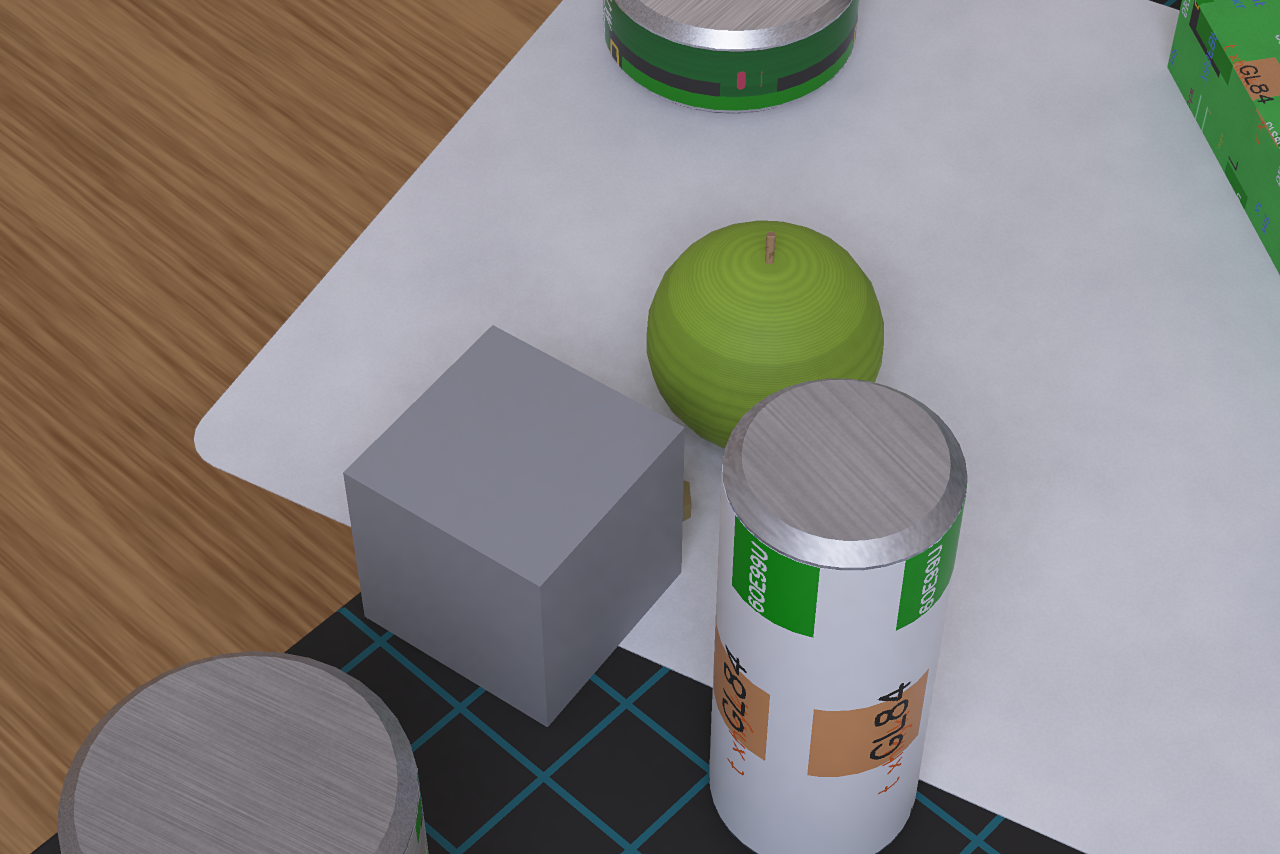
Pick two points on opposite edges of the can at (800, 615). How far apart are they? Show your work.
Real size ~ 5.1 cm
Endpoints: (716, 612), (944, 621)
Size in the image = sqrt((944 - 716)**2 + (621 - 612)**2) = 228 px
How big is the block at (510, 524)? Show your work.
Real size ~ 8.7 cm
Endpoints: (431, 655), (598, 381)
Size in the image = sqrt((598 - 431)**2 + (655 - 381)**2) = 321 px
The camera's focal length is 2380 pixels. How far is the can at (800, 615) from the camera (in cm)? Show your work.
Depth = focal length * real size / size in the image = 2380 * 5.1 / 228 = 53.2 cm
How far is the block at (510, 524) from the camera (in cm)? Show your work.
Depth = focal length * real size / size in the image = 2380 * 8.7 / 321 = 64.5 cm
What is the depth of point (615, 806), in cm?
61.2
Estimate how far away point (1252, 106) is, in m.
0.732
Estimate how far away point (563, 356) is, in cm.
71.2
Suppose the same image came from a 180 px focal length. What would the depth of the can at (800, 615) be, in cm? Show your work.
Depth = focal length * real size / size in the image = 180 * 5.1 / 228 = 4.0 cm
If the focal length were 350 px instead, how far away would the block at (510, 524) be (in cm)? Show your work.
Depth = focal length * real size / size in the image = 350 * 8.7 / 321 = 9.5 cm
